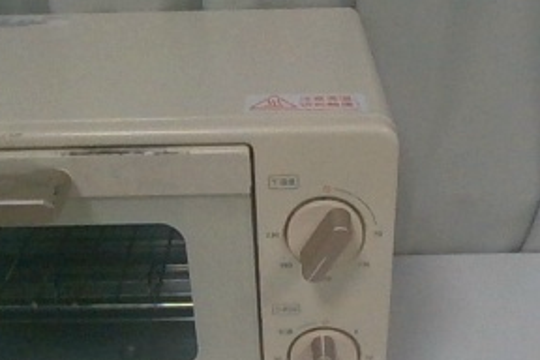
breadth of the knobs (millimetres) ... 35
the knobs camera distance (millimetres) ... 336
